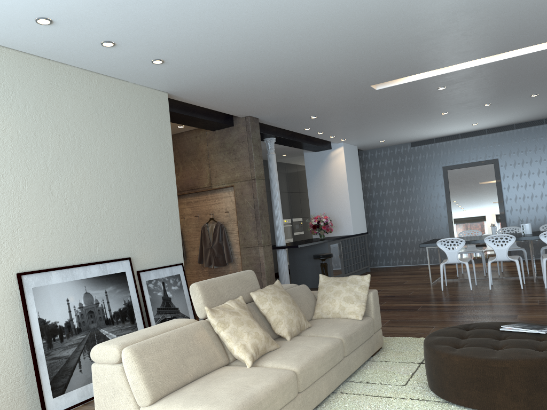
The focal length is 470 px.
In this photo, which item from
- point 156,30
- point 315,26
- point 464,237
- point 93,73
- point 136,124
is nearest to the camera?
point 156,30

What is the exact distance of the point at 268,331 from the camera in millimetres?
3772

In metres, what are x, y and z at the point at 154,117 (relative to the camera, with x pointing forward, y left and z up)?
(5.35, 1.34, 0.99)

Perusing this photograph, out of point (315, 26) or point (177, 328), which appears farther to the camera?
point (315, 26)

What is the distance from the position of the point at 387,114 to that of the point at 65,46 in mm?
5502

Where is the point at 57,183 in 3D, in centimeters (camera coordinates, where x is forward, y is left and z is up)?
(418, 191, 19)

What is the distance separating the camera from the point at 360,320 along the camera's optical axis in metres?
4.23

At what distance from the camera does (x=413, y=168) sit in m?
11.5

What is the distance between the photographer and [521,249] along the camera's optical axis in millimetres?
8349

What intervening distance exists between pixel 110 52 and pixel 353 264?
7374mm

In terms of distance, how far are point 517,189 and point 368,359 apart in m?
7.85

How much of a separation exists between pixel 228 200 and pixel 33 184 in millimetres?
3723

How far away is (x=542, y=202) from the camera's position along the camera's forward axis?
33.5 feet

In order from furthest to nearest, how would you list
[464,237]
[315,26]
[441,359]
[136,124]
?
1. [464,237]
2. [136,124]
3. [315,26]
4. [441,359]

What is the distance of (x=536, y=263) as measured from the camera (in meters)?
9.61

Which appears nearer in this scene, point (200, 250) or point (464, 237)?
point (200, 250)

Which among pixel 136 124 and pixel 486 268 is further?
pixel 486 268

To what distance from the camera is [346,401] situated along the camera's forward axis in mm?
3333

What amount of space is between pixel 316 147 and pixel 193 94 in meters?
4.74

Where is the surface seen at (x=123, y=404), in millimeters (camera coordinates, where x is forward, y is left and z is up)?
(2718, 863, -1148)

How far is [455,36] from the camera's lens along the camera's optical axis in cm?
475

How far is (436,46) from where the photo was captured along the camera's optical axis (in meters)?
4.97

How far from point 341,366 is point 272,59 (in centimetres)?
304
